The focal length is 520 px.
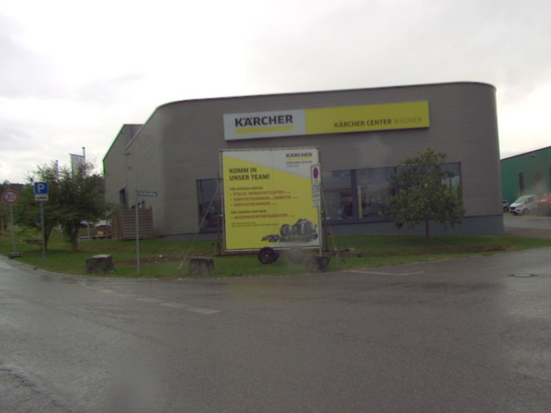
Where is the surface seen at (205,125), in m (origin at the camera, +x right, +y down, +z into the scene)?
(-4.01, -4.64, 31.46)

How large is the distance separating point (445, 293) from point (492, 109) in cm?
2283

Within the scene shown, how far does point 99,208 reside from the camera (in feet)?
87.2

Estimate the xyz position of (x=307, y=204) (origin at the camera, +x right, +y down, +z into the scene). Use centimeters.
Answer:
(122, -5, 1906)

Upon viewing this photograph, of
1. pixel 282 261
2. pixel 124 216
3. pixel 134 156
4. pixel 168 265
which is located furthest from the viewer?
pixel 134 156

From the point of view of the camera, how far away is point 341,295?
34.3ft

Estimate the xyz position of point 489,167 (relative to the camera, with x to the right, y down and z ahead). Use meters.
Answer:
(12.66, -2.27, 29.24)

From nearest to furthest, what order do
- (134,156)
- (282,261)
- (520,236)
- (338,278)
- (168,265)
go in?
(338,278) < (168,265) < (282,261) < (520,236) < (134,156)

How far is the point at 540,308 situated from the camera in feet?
26.8

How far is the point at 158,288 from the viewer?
12658mm

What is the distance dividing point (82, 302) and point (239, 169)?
31.8 feet

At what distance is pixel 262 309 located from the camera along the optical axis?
1900 centimetres

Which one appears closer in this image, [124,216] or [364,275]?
[364,275]

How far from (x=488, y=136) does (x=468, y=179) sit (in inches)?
114

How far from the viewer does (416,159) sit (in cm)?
2938

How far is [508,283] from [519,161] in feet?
180

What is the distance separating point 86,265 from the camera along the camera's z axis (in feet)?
64.5

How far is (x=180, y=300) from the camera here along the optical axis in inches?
412

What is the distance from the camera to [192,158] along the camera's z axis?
3145 centimetres

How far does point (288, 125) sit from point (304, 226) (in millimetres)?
12466

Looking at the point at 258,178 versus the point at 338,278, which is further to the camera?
the point at 258,178

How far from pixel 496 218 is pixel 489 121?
18.6ft

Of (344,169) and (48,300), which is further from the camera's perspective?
(344,169)
